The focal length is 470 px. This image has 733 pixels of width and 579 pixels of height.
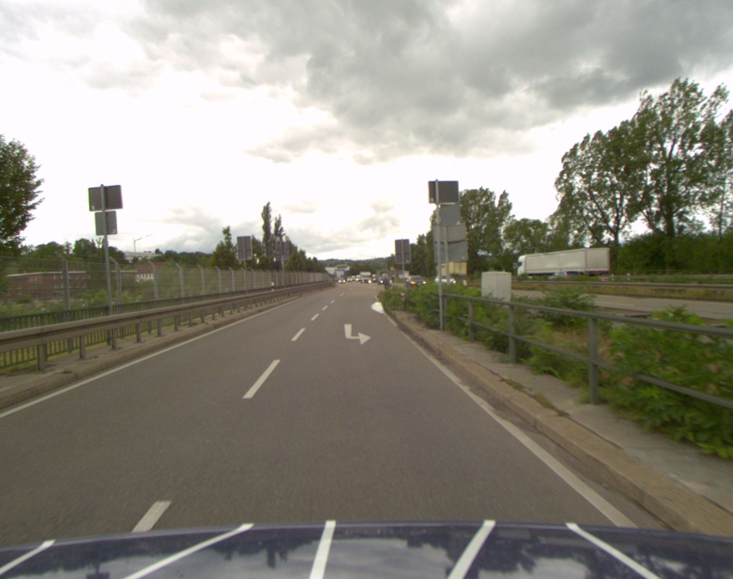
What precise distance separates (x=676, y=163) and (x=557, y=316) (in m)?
52.2

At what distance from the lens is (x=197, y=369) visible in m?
9.06

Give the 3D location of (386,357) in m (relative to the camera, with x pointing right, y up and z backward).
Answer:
(0.38, -1.50, -10.44)

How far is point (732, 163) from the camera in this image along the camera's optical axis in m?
51.8

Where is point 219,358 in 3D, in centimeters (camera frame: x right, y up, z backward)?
(-339, -159, -1047)

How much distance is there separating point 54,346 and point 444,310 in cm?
892

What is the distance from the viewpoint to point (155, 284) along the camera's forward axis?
14.9m

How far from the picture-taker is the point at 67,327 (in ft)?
32.8

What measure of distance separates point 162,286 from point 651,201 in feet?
198

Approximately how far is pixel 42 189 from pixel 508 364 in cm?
932

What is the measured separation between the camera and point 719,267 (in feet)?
196

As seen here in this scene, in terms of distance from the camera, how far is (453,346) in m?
11.0

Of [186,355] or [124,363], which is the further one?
[186,355]

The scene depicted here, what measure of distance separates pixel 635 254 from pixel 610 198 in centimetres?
857

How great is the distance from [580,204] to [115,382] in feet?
241

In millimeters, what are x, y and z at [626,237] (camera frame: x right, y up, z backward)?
(38629, 7801, -73866)

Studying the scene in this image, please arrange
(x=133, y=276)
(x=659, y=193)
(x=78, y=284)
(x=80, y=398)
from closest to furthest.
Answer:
(x=80, y=398), (x=78, y=284), (x=133, y=276), (x=659, y=193)

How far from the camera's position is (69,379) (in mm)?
7816

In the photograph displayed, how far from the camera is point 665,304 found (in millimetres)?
22594

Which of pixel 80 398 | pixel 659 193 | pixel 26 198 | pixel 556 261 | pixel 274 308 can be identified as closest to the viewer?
pixel 80 398

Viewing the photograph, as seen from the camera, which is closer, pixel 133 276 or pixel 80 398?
pixel 80 398

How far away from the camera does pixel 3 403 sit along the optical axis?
20.8 ft

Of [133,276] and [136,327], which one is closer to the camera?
[136,327]
